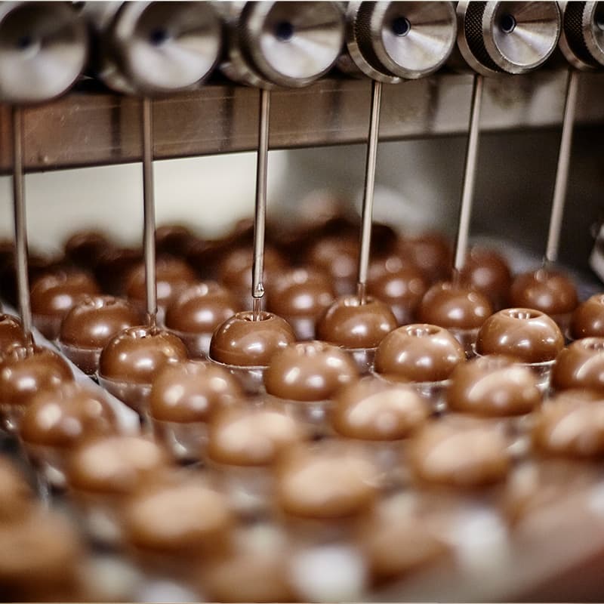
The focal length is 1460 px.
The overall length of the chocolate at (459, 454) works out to 2.6 centimetres.
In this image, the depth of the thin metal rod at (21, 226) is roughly 43.3 centimetres.
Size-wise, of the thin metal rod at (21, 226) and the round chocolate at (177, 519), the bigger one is the thin metal rod.
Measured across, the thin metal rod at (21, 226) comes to 0.3 centimetres.
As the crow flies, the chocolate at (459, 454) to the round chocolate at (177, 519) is 7.7 centimetres.
